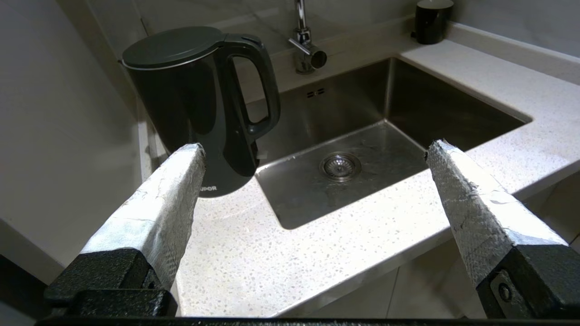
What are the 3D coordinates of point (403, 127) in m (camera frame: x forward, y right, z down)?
(0.875, 0.335, -0.119)

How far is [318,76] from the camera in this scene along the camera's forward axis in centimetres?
77.1

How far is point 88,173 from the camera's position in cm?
31.2

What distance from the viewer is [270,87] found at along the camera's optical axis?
40.3cm

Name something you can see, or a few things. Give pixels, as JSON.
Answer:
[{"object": "loop handle", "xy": [255, 88]}]

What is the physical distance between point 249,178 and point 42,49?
30.5 cm

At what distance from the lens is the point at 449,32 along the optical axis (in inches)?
31.91

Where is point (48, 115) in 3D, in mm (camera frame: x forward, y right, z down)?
(277, -229, -49)

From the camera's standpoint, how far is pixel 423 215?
1.342 ft

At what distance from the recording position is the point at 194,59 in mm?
347

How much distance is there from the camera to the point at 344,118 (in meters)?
0.87

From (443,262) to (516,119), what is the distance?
307mm

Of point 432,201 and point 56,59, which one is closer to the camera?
point 56,59

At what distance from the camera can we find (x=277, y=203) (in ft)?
2.42

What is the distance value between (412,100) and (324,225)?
549mm

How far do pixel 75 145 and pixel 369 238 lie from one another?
0.36 m

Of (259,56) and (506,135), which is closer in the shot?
(259,56)

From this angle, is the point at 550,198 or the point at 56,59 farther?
the point at 550,198
